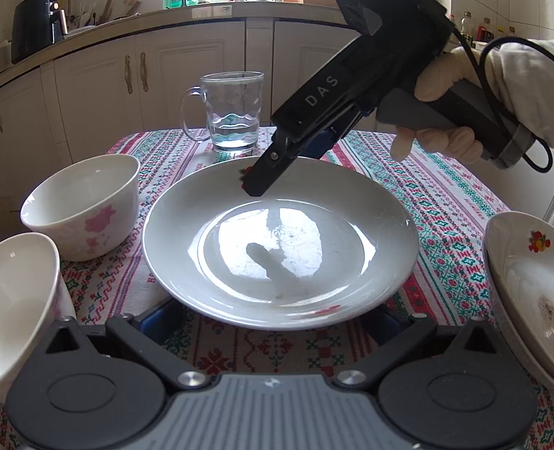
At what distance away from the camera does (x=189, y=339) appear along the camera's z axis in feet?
0.438

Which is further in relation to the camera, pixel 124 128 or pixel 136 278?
pixel 124 128

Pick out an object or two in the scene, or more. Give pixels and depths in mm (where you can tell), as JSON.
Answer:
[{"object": "big white plate", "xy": [281, 244], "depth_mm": 188}, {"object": "glass mug", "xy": [232, 113]}]

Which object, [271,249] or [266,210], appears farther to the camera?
[266,210]

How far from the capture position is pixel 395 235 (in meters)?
0.165

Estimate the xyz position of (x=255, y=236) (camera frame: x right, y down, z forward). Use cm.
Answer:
(-1.5, 0.8, 19.3)

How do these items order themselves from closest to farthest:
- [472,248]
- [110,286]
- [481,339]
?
[481,339] < [110,286] < [472,248]

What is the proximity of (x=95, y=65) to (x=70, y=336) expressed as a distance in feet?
3.344

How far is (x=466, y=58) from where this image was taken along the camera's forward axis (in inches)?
4.71

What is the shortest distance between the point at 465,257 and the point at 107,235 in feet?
0.915

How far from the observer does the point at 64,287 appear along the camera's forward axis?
0.347 feet

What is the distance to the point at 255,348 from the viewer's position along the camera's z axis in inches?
5.19

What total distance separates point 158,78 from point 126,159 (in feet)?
2.447

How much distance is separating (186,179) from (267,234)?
75 mm

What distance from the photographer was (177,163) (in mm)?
310

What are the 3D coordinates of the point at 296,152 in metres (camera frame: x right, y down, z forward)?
(0.011, -0.041, 0.150)

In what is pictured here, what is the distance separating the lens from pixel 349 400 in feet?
0.162

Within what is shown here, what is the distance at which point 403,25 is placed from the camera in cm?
10.8
